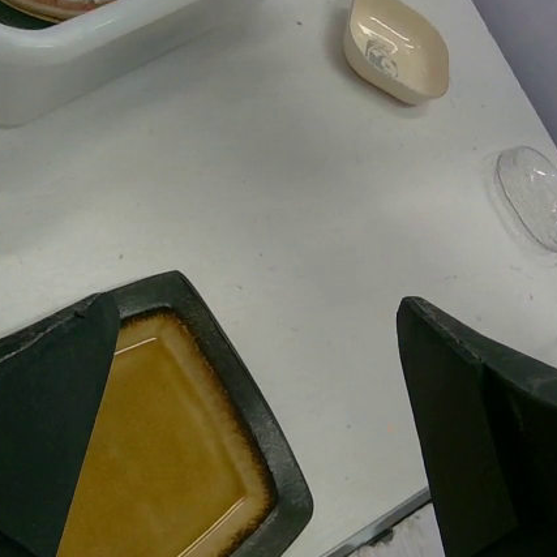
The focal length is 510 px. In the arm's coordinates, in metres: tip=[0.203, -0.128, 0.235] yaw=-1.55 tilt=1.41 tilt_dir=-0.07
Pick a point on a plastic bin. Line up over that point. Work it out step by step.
Plastic bin: at (67, 55)
Where the gripper would land: (99, 422)
Error right in the picture ~ -0.071 m
Error up in the picture ~ 0.166 m
Picture right, in the arm's axes = (cos(yaw), sin(yaw)) = (cos(-1.55), sin(-1.55)) = (0.021, -1.000)
Picture up, in the arm's axes = (-sin(yaw), cos(yaw)) = (1.000, 0.021)
Move = error right * picture right + error up * picture up = -0.071 * (0.021, -1.000) + 0.166 * (1.000, 0.021) = (0.165, 0.074) m
New position = tip + move = (0.203, -0.128) + (0.165, 0.074) = (0.368, -0.054) m
Length of the move = sqrt(0.165**2 + 0.074**2) = 0.181 m
Lined up already (within 0.02 m)? 0.181 >= 0.02, so no
